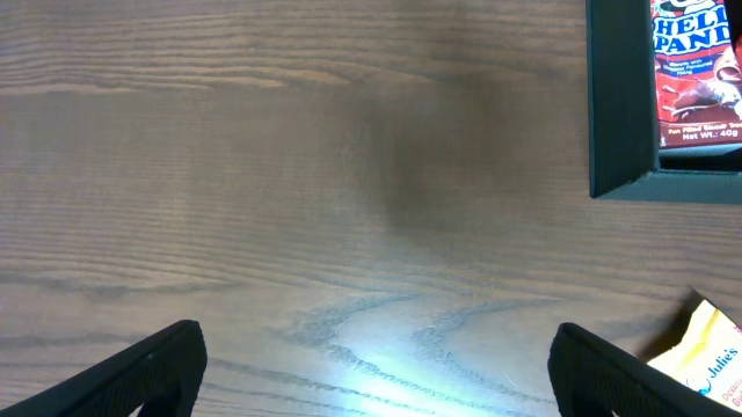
- Which way is the packet near column 702, row 363 from the gripper, left or right?
- Right
- Quick one: depth of the packet near column 702, row 363? Measure in centimetres. A rough figure will do.
- 25 cm
- Teleop question: on the wrist feed, do I drive up or down to aim at the packet near column 702, row 363?
- Down
